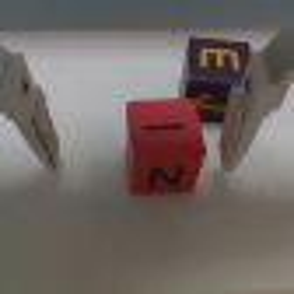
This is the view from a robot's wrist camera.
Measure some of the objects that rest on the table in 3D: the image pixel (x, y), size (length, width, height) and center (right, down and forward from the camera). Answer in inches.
1. red letter cube: [166, 145]; [1.3, 1.3, 1.6]; [0.3, 0.0, 7.0] in

